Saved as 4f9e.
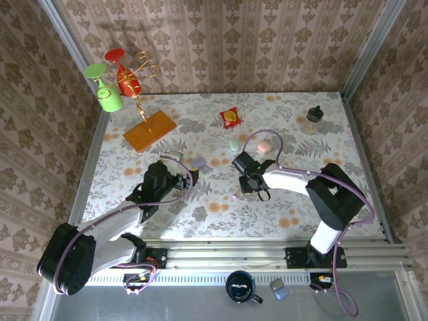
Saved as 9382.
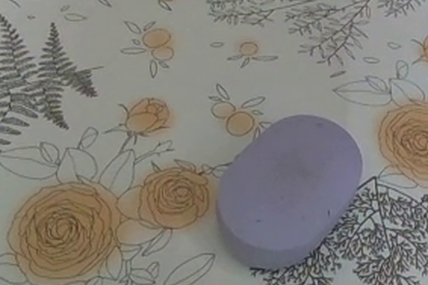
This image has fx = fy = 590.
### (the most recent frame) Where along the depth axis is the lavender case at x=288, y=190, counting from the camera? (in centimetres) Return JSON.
{"estimate_cm": 20.1}

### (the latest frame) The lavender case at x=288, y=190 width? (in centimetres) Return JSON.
{"estimate_cm": 4.1}

